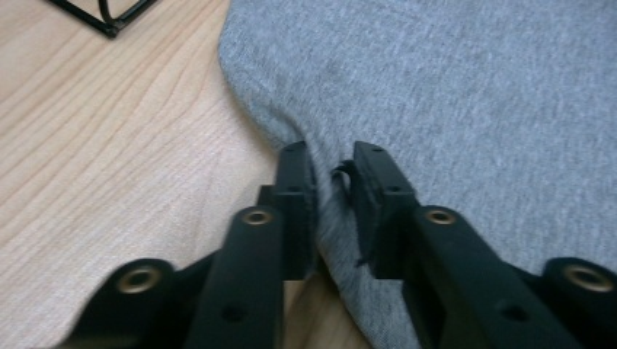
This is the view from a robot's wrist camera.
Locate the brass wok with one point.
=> not in this picture
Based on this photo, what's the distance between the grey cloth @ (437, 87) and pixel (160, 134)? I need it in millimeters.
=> 107
